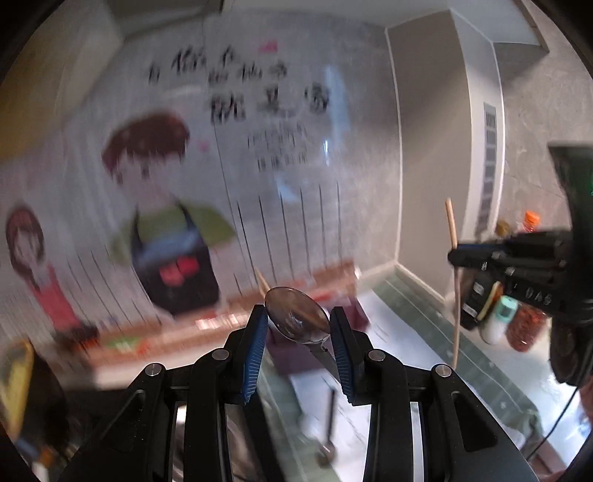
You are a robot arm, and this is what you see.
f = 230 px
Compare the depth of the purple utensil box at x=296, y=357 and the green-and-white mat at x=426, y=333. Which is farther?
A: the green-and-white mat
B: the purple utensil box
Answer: A
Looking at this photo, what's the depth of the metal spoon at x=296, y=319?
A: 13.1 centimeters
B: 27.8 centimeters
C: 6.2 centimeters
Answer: A
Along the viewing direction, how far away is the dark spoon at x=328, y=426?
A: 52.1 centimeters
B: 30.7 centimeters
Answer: B
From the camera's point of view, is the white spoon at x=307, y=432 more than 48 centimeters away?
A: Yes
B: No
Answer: B
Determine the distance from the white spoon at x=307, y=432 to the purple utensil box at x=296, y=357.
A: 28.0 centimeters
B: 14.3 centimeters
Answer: B
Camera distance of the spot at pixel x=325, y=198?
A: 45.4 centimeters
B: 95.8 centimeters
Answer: A
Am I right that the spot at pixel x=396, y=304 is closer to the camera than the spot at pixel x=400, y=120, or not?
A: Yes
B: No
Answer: B
